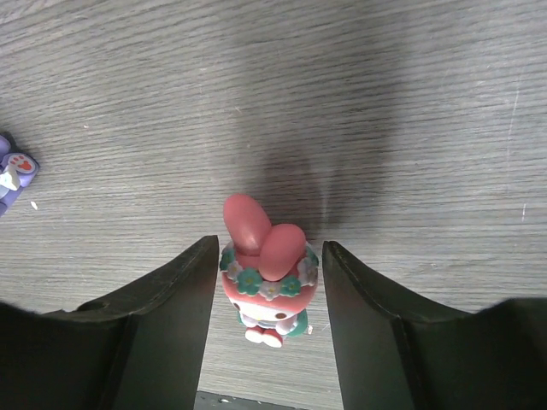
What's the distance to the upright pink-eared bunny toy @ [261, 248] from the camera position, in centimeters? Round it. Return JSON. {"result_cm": 13}
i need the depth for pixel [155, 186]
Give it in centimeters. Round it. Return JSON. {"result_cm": 17}
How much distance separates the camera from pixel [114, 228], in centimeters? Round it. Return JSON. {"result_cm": 20}
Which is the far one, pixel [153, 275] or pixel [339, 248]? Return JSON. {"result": "pixel [339, 248]"}
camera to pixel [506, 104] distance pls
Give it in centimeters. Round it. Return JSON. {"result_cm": 11}
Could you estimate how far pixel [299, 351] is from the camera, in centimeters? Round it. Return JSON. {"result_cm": 21}
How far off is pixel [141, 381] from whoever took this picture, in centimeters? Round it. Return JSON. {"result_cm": 7}
